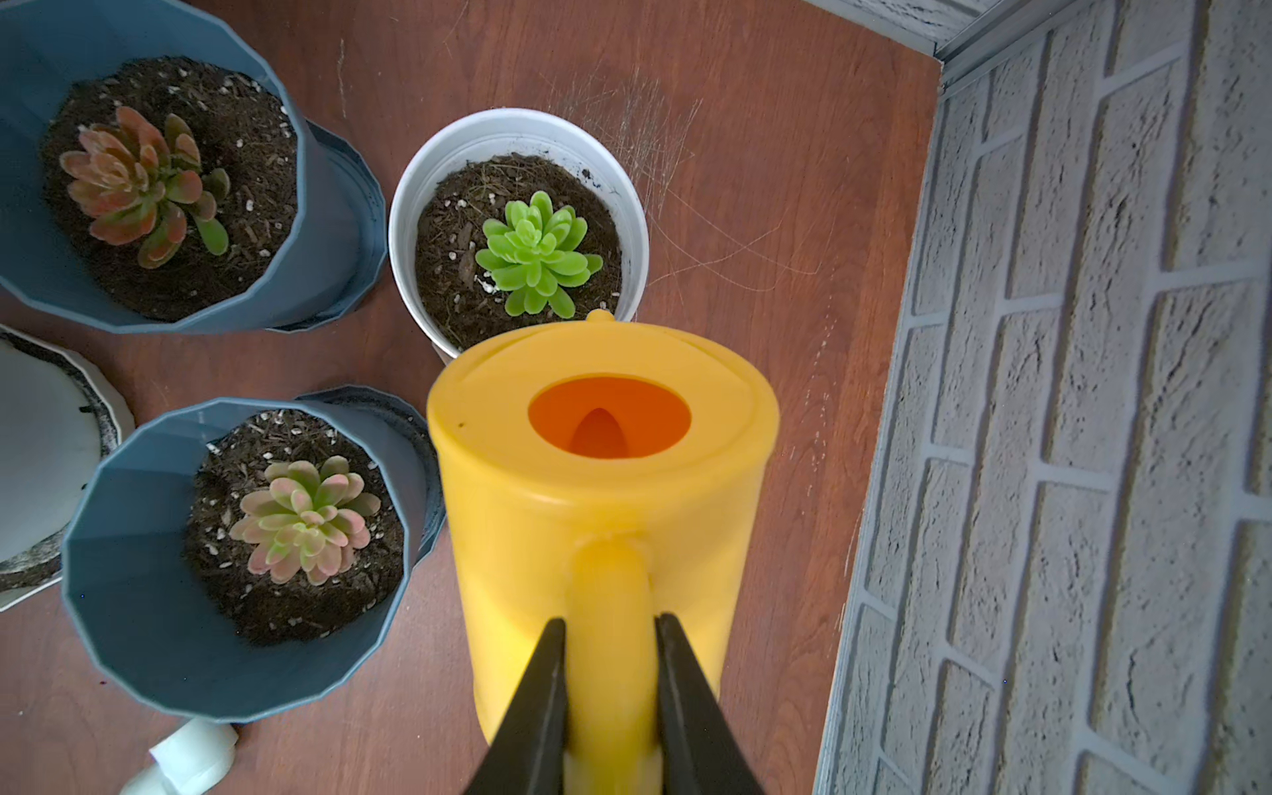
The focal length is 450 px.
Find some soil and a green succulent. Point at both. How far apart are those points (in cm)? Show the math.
Soil: at (240, 125), depth ≈ 22.4 cm
Green succulent: at (532, 260), depth ≈ 23.7 cm
Gap in the image plane ≈ 15.7 cm
Depth gap = 23.7 − 22.4 = 1.3 cm
Total distance = √(gap in the image plane² + depth gap²) = √(15.7² + 1.3²) = 15.8 cm
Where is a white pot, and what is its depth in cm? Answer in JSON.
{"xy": [501, 130], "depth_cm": 23.6}
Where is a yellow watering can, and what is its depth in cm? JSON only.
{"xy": [554, 523], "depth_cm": 8.2}
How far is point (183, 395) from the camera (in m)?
0.30
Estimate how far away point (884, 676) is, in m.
0.41
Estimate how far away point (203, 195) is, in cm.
21.1
